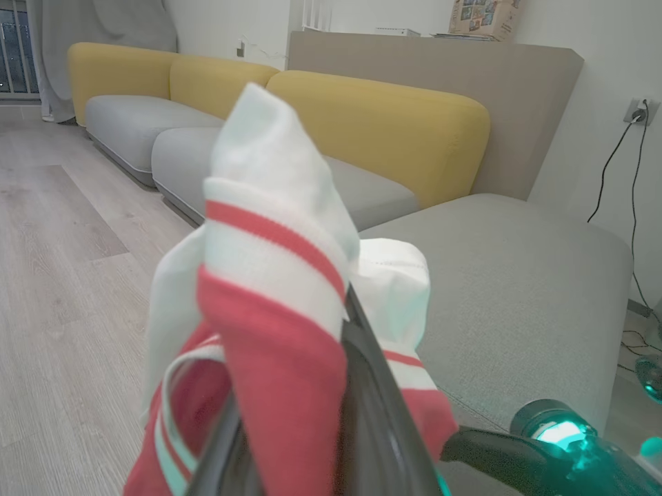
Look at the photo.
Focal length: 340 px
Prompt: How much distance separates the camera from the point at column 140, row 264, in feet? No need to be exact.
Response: It's about 4ft away.

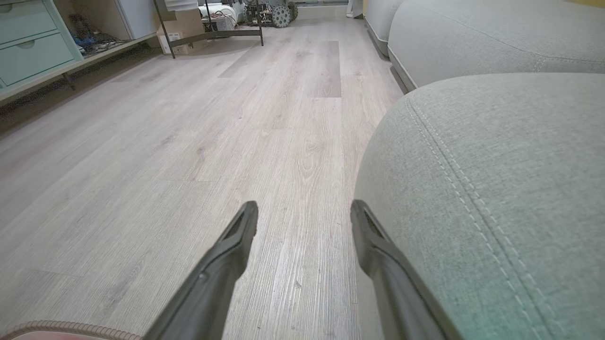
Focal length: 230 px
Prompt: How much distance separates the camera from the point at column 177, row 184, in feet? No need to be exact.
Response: It's about 2ft away.

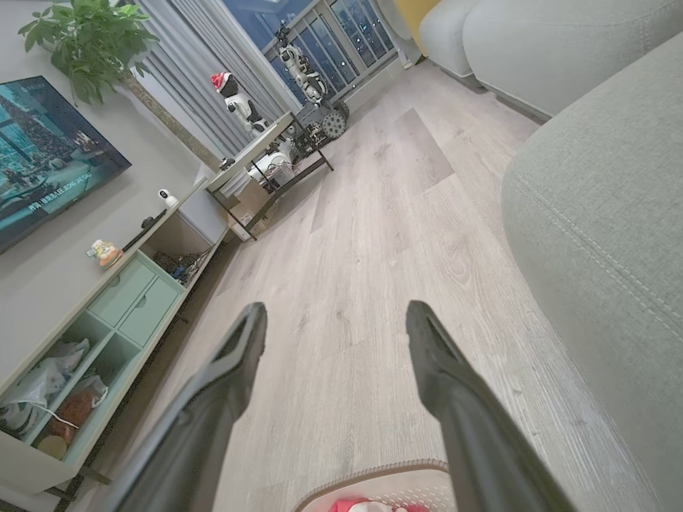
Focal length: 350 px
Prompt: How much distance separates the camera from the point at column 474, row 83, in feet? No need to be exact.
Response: It's about 5ft away.

